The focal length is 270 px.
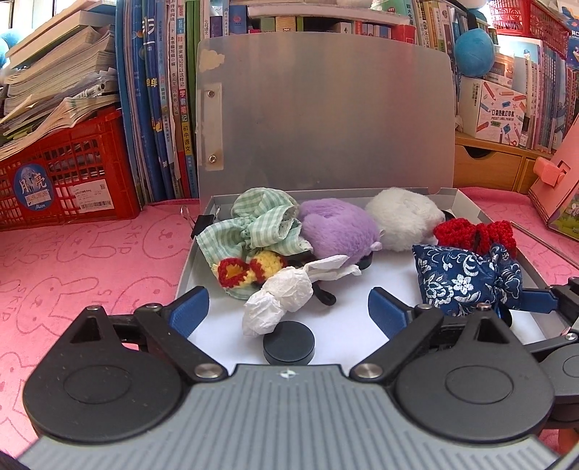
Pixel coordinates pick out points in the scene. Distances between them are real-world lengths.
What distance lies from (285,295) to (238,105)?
0.694 ft

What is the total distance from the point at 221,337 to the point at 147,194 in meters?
0.236

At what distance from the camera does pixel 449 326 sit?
83 millimetres

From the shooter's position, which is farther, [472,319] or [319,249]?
[319,249]

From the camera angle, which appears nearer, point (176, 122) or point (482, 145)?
point (176, 122)

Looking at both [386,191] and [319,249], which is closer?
[319,249]

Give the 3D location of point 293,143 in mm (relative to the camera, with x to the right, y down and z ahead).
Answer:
(4, -93, 291)

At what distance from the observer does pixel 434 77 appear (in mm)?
266

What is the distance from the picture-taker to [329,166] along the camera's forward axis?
0.988ft

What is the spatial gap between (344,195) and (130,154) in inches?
10.15

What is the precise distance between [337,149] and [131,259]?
25.3cm

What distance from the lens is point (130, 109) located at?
0.254 meters

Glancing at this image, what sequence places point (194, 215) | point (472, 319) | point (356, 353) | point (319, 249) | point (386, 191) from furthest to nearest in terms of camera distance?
point (194, 215)
point (386, 191)
point (319, 249)
point (356, 353)
point (472, 319)

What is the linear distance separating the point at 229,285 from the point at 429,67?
0.334 meters

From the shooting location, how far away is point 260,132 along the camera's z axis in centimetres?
28.4

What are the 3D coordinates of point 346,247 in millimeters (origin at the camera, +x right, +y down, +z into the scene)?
(41, 15, 192)

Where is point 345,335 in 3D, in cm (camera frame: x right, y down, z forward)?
(3.9, 7.6, 17.6)

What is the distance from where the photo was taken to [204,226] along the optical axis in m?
0.226

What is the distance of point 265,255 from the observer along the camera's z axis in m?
0.196

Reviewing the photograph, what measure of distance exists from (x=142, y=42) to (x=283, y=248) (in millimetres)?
275

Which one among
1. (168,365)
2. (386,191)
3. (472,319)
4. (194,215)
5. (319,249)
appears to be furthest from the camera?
(194,215)

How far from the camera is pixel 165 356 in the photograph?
6.6 cm

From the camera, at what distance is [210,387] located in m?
0.053
